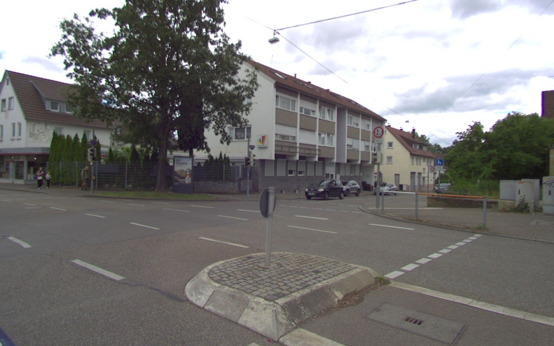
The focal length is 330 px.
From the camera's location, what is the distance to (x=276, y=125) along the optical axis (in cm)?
3071

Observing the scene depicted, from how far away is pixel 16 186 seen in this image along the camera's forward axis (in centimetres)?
2966

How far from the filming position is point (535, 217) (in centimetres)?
1288

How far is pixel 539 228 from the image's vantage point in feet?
34.5

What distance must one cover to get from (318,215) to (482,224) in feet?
18.3

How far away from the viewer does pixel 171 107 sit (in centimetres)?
1970

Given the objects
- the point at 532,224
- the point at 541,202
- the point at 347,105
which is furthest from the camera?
the point at 347,105

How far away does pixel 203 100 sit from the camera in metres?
22.1

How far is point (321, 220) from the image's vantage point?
12083 mm

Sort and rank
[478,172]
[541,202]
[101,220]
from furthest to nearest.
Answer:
[478,172], [541,202], [101,220]

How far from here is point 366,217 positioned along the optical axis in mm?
13966

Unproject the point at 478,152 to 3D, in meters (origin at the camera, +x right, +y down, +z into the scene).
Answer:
(13.81, -1.41, 23.88)

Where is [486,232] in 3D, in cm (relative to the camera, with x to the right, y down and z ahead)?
(599, 165, 1008)

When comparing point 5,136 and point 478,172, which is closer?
point 478,172

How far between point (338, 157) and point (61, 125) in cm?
3174

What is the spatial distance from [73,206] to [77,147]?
14709 mm

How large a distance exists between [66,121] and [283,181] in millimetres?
23846

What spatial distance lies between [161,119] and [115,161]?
9596mm

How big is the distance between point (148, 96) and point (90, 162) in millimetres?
7344

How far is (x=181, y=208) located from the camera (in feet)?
48.3

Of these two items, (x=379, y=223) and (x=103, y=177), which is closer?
(x=379, y=223)

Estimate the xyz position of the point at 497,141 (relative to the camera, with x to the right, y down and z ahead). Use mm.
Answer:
(14547, -2060, 23132)

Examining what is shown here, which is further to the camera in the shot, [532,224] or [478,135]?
[478,135]
